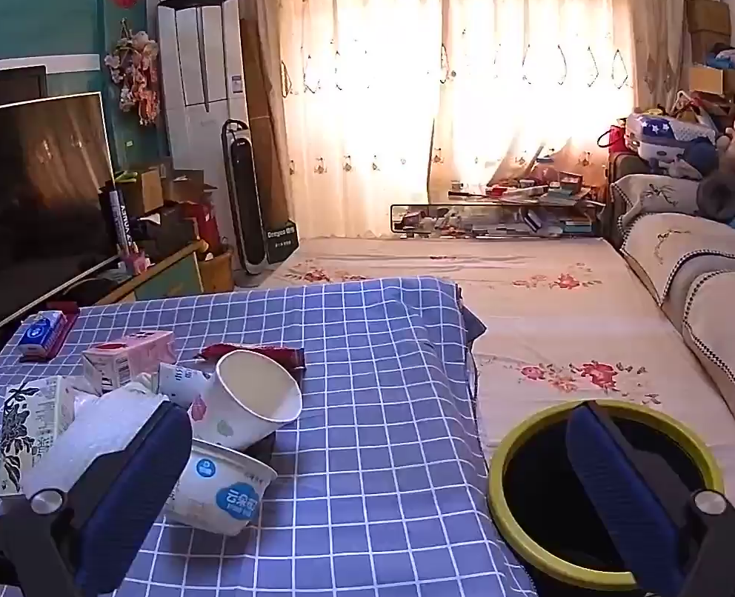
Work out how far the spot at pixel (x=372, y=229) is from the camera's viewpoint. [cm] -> 305
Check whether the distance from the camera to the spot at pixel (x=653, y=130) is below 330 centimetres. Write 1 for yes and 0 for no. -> 1
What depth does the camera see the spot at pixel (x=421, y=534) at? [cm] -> 28
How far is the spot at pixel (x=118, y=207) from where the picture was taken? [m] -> 1.93
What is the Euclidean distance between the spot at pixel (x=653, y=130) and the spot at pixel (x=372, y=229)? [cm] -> 188
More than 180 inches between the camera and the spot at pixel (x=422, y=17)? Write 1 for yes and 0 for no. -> 0
